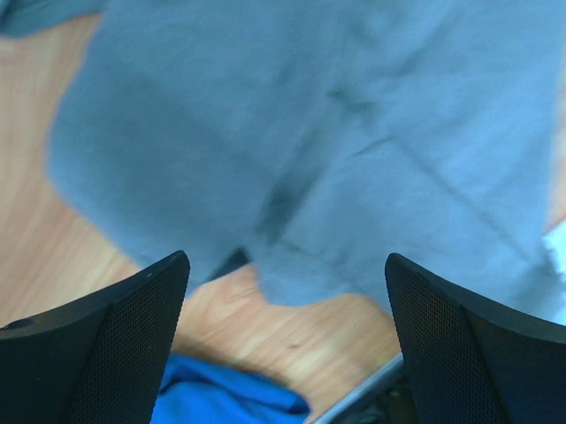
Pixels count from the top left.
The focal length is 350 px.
Q1. Toward which side of the frame must the grey garment at (317, 137) be moved to get to the blue cloth at (199, 392)? Say left or right.
A1. Left.

Q2. Looking from the grey garment at (317, 137) in the image, is the blue cloth at (199, 392) up or down?
A2. Down.

